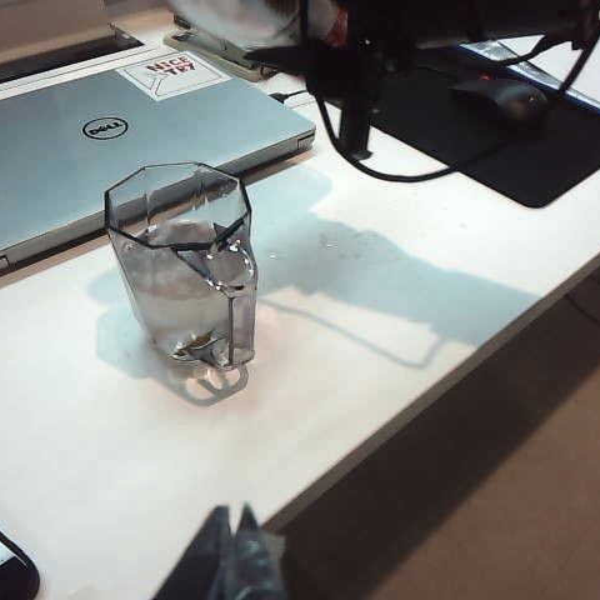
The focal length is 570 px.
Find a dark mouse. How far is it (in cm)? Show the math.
Location: (506, 100)
Edge pixels: (457, 83), (542, 112)
Size in pixels = √((542 - 457)² + (112 - 83)²) = 90 px
Real size ≈ 9.8 cm
Distance = focal length · real size / size in pixels = 570 · 9.8 / 90 = 62.1 cm
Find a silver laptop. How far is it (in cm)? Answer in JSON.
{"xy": [11, 174], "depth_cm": 46.2}
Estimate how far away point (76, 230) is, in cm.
42.8
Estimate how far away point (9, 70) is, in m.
0.659
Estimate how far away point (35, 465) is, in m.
0.308
